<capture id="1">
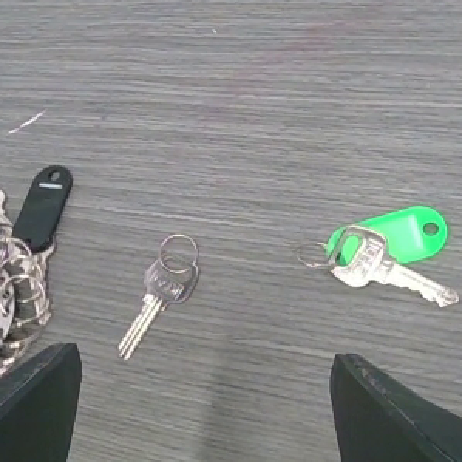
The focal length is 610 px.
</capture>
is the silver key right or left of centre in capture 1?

right

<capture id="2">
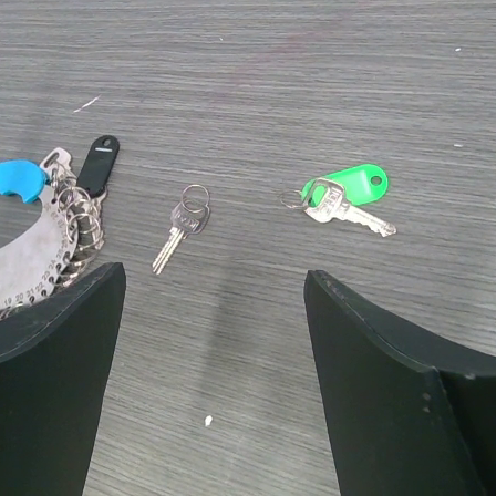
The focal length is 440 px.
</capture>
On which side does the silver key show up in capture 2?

right

